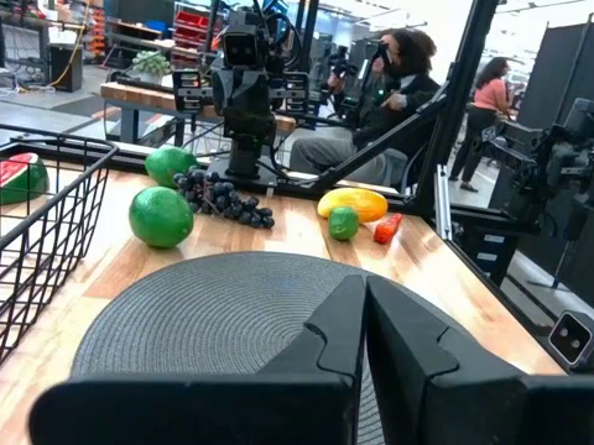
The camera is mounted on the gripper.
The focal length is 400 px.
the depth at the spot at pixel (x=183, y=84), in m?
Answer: About 0.67 meters.
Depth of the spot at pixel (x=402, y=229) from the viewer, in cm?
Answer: About 72 centimeters from the camera.
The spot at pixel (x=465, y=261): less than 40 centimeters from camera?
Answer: no
